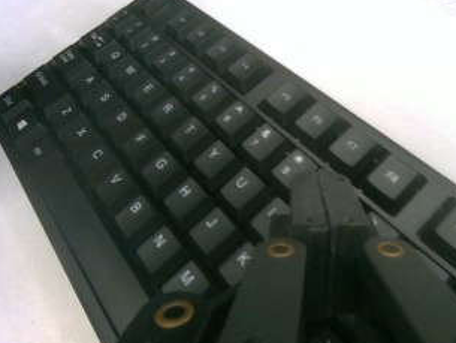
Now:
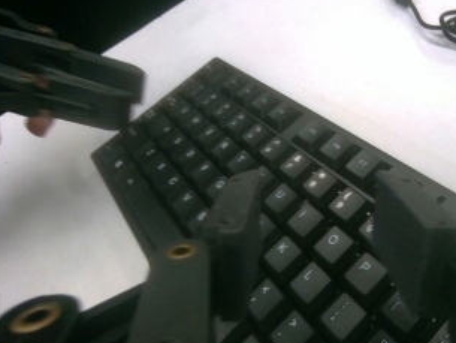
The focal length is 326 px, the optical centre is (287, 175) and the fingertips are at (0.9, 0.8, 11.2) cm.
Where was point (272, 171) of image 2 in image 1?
[232, 149]
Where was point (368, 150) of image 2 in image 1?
[357, 127]
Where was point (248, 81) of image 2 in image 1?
[202, 20]
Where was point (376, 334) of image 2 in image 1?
out of view
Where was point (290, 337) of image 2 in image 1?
out of view
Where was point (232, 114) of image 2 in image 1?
[179, 65]
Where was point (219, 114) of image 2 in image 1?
[161, 64]
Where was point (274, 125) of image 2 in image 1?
[235, 84]
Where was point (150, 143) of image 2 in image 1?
[67, 97]
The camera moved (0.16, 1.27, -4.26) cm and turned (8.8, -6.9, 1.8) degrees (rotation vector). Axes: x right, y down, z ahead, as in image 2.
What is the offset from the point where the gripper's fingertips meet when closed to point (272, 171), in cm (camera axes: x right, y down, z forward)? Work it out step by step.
Same point in image 1: (232, 149)
Lens distortion: small
Without the rotation = (232, 149) rotated by (-8.8, 6.9, -1.8) degrees = (272, 200)
Parallax in y = 200 - 171 = 29 px
Pixels from centre = 200 - 175 = 25 px
Depth = (focal length · move down - pixels from centre · move ahead) / parallax = (326 · 1.27 - 25 · (-4.26)) / 29 = (414.02 - (-106.5)) / 29 = 520.52 / 29 = 17.9 cm
Right of the camera = (x - centre x) · depth / focal length = (272 - 287) · 17.9 / 326 = -0.8 cm
Down from the camera = (y - centre y) · depth / focal length = (171 - 175) · 17.9 / 326 = -0.2 cm
From the fingertips = (right, down, depth) - fingertips = (-0.8, -0.2, 17.9) - (0.9, 0.8, 11.2) = (-1.7, -1.0, 6.7) cm
Would closing now pinch that exact spot? no
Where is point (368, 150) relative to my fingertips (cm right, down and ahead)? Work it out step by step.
Same point in image 1: (357, 127)
Lens distortion: small
Without the rotation = (357, 127) rotated by (-8.8, 6.9, -1.8) degrees = (398, 174)
Parallax in x = 398 - 368 = 30 px
Pixels from centre = 398 - 287 = 111 px
Depth = (focal length · move right - pixels from centre · move ahead) / parallax = (326 · 0.16 - 111 · (-4.26)) / 30 = (52.16 - (-472.86)) / 30 = 525.02 / 30 = 17.5 cm
Right of the camera = (x - centre x) · depth / focal length = (368 - 287) · 17.5 / 326 = 4.3 cm
Down from the camera = (y - centre y) · depth / focal length = (150 - 175) · 17.5 / 326 = -1.3 cm
From the fingertips = (right, down, depth) - fingertips = (4.3, -1.3, 17.5) - (0.9, 0.8, 11.2) = (3.4, -2.1, 6.3) cm
Would closing now pinch that exact spot? no
